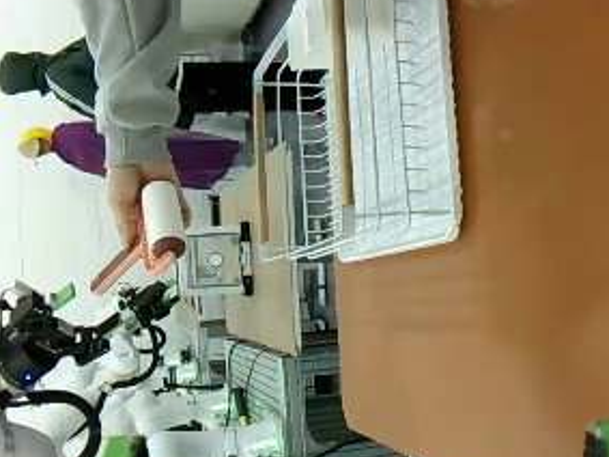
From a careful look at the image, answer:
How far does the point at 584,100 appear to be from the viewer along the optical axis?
63.3 cm

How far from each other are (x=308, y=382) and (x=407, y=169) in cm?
129.1

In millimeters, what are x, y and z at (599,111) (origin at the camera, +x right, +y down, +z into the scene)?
(244, -100, 612)

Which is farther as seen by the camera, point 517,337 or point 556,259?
point 517,337

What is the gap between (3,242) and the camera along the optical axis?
11.324ft

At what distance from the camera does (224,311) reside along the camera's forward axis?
2810mm

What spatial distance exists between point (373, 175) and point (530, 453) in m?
0.52

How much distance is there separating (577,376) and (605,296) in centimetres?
8.4

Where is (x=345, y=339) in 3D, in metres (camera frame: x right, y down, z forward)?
(0.068, 0.186, 1.300)

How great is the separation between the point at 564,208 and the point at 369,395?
61.8 cm

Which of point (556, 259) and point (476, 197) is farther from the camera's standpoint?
point (476, 197)

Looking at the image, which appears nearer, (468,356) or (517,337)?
(517,337)

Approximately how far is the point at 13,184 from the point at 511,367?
10.413ft

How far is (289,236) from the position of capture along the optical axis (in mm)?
1972

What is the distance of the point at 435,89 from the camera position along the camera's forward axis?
2.990 ft

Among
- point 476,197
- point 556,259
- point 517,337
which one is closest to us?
point 556,259

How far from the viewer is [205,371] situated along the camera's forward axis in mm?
2951

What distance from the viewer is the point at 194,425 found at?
110.18 inches

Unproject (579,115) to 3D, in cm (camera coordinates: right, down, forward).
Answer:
(23.7, -10.0, 64.2)

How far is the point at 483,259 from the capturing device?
82.3 centimetres

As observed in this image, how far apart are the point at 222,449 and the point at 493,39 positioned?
201.9 centimetres

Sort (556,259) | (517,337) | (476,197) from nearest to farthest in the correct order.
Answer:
(556,259) → (517,337) → (476,197)

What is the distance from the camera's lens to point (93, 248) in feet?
11.69
